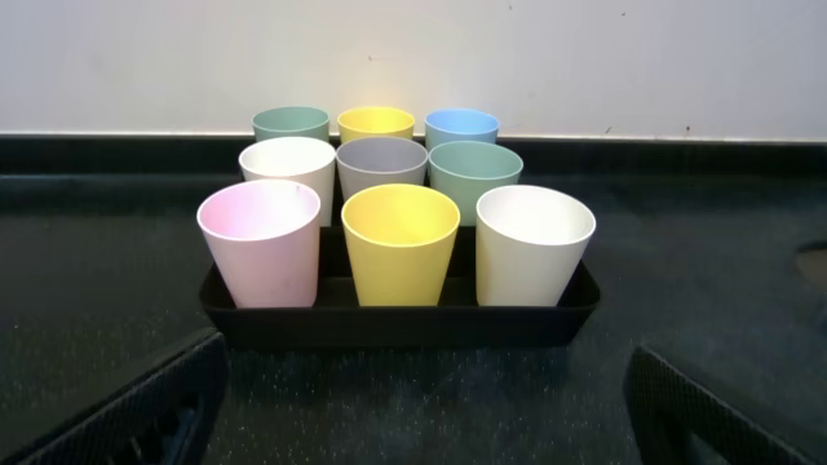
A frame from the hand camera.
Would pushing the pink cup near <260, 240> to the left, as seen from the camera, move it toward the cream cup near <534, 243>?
no
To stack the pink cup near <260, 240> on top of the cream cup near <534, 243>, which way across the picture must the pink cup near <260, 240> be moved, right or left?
right
